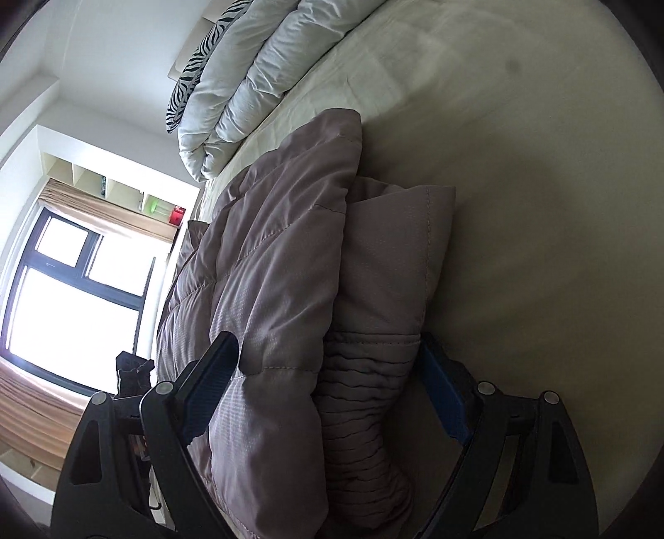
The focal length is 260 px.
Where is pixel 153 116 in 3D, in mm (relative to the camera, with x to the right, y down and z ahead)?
(-1336, -1186, 1428)

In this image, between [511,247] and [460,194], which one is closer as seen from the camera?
[511,247]

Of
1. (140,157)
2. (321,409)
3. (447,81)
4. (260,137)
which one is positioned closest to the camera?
(321,409)

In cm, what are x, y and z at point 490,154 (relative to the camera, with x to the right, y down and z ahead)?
(9.0, -6.2, 10.9)

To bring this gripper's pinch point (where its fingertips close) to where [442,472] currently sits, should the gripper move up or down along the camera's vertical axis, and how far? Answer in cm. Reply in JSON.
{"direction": "down", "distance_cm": 5.2}

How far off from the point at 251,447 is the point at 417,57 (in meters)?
0.323

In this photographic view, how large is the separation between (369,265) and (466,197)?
6.6cm

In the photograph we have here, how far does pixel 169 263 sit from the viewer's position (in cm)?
193.7

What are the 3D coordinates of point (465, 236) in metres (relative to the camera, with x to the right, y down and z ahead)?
(0.069, -0.015, 0.112)

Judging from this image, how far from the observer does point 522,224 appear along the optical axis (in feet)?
0.290

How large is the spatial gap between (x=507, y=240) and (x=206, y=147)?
0.903 metres

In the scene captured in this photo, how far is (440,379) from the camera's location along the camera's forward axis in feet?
0.265

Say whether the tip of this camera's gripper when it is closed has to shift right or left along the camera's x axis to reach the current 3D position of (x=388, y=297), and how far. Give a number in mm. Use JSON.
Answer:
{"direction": "right", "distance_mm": 25}

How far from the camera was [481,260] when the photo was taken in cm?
10.2

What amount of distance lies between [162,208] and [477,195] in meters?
2.516

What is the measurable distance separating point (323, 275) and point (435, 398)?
68 millimetres

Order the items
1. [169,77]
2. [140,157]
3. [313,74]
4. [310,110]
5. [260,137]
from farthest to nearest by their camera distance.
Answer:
1. [140,157]
2. [169,77]
3. [260,137]
4. [313,74]
5. [310,110]

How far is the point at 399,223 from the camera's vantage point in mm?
110

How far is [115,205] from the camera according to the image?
177.1cm

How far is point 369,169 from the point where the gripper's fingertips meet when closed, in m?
0.133

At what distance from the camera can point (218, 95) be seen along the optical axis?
56.6 cm

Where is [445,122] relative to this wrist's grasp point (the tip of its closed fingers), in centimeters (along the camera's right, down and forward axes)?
(8.1, -13.5, 1.1)

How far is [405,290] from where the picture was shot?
10.3cm

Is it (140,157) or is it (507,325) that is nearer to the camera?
(507,325)

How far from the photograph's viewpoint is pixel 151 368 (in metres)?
0.340

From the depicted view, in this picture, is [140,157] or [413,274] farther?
[140,157]

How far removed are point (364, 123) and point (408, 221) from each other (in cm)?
16.3
